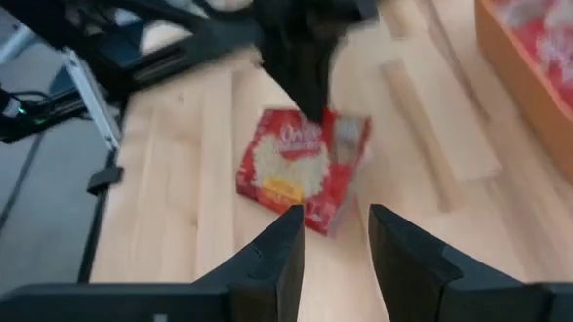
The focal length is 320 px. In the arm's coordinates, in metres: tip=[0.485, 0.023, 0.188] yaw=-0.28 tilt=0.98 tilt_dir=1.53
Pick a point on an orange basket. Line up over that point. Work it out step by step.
Orange basket: pixel (547, 92)
Going straight down, the gripper lands at: (398, 304)
Offset right in the picture ≈ 0.132 m
Offset up in the picture ≈ 0.124 m
Picture right, in the arm's axes = (cos(yaw), sin(yaw)) = (cos(-0.28), sin(-0.28)) = (0.961, -0.276)
Picture up, in the arm's axes = (-sin(yaw), cos(yaw)) = (0.276, 0.961)
Move = offset right · picture right + offset up · picture up = 0.132 · (0.961, -0.276) + 0.124 · (0.276, 0.961) = (0.161, 0.083) m
Goal = tip + move = (0.485, 0.023) + (0.161, 0.083) = (0.646, 0.106) m
Length of the move = √(0.161² + 0.083²) = 0.181 m
Lined up to begin with (within 0.02 m)? 0.181 ≥ 0.02, so no
